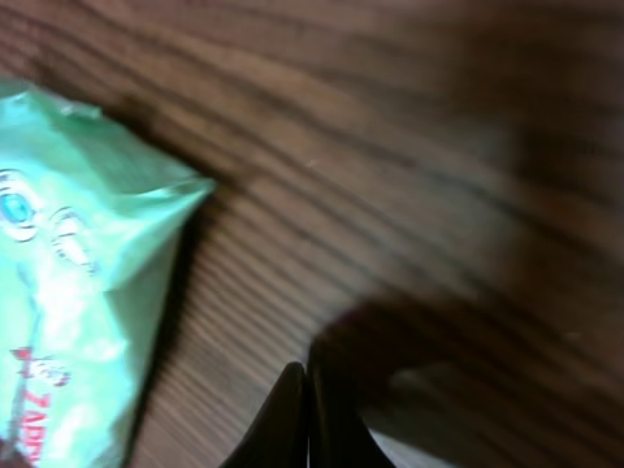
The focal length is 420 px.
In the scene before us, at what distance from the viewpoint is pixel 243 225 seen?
0.10 meters

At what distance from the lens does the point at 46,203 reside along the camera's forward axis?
0.267 ft

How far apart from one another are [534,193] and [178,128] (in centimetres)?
7.9

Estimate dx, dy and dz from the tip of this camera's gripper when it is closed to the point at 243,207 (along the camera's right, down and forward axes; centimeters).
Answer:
(-1.5, -4.1, 0.4)

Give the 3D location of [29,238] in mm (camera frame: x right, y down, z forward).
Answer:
(-58, 1, 84)

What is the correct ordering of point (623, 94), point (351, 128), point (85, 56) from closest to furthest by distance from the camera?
point (623, 94) < point (351, 128) < point (85, 56)

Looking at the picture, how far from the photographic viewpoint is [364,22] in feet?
0.26

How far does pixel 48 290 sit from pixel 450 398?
8.5 centimetres

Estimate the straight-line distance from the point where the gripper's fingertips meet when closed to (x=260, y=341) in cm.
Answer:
1.7

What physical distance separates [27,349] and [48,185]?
0.04m

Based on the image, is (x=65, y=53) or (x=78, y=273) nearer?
(x=78, y=273)

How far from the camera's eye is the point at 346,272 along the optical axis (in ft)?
0.29

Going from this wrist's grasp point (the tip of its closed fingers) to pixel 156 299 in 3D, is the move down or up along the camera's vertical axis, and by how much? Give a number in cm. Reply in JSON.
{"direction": "up", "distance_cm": 1.9}

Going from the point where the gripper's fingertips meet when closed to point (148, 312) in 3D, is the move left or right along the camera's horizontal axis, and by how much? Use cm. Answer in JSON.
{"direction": "left", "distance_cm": 3.6}

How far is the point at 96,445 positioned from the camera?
4.25 inches

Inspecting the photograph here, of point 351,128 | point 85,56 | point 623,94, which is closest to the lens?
point 623,94

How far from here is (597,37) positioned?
0.06 metres

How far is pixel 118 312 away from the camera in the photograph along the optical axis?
8.9 cm

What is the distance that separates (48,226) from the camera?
0.271 ft

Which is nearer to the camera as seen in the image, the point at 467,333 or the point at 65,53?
the point at 467,333

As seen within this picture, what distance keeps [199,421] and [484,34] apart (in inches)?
4.66

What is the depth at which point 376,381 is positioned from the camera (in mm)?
92

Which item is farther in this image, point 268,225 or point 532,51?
point 268,225

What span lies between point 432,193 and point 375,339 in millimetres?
34

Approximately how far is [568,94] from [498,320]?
0.04 meters

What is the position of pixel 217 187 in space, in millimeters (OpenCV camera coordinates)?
(-23, -11, 101)

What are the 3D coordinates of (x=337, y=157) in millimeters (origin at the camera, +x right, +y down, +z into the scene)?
(5, -15, 86)
